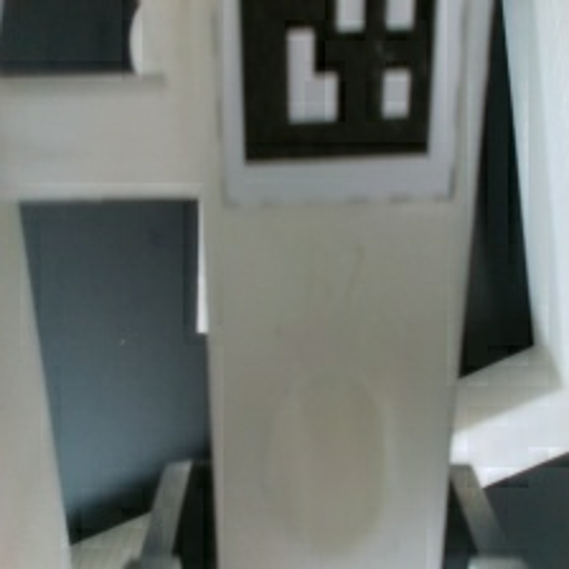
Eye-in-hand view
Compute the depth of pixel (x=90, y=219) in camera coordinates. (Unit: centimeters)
23.1
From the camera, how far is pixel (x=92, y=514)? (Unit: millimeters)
261
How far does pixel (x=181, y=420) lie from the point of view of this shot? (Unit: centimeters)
24.6
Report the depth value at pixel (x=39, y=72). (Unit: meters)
0.220
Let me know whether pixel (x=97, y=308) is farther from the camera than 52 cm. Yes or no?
No
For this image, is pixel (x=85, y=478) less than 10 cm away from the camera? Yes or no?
No
